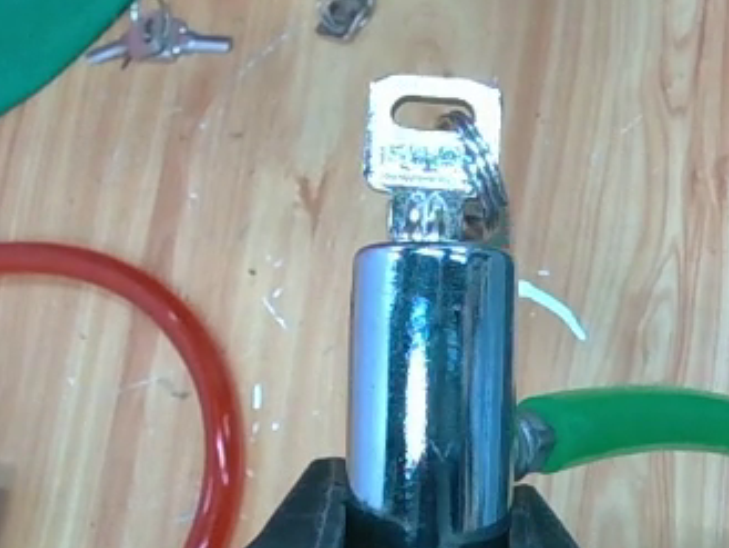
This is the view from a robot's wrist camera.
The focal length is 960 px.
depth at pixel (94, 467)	0.357 meters
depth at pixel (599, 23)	0.331 meters
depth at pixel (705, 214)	0.291 meters
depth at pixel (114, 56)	0.421 meters
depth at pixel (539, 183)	0.320 meters
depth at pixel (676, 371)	0.279 meters
